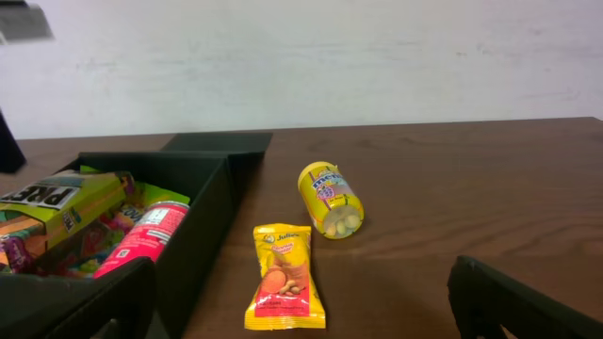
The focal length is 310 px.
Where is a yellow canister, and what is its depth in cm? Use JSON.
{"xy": [334, 203], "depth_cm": 31.2}
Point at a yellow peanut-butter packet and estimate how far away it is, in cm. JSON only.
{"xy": [285, 307], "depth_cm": 24.9}
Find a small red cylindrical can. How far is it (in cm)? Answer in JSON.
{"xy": [145, 240], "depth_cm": 25.8}
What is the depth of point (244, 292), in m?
0.29
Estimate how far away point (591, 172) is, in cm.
42.7
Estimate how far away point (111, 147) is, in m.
0.59
